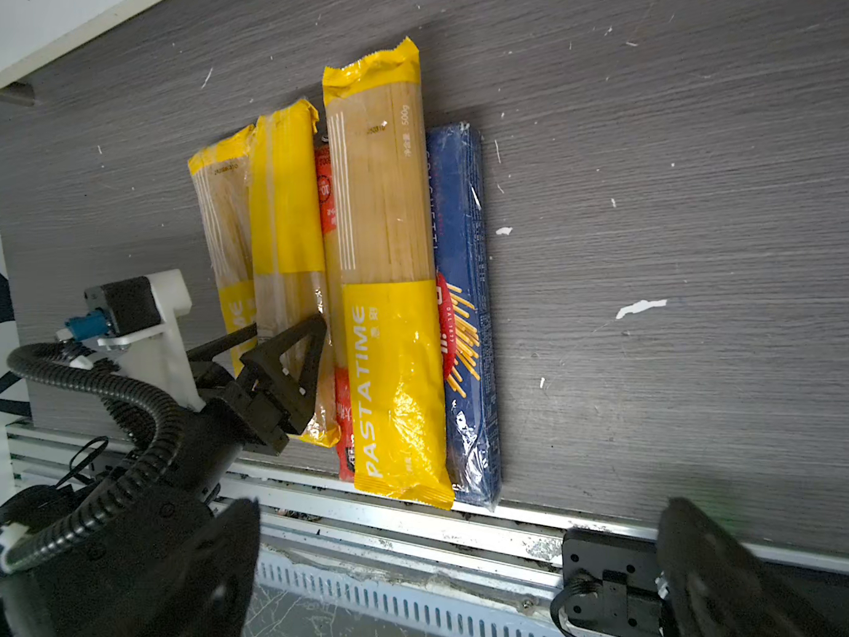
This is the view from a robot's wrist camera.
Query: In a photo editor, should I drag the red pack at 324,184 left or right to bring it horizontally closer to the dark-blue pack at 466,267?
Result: Right
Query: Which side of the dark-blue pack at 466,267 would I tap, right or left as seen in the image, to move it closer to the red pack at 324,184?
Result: Right
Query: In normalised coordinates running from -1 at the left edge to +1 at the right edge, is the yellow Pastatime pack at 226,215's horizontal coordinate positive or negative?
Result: Negative
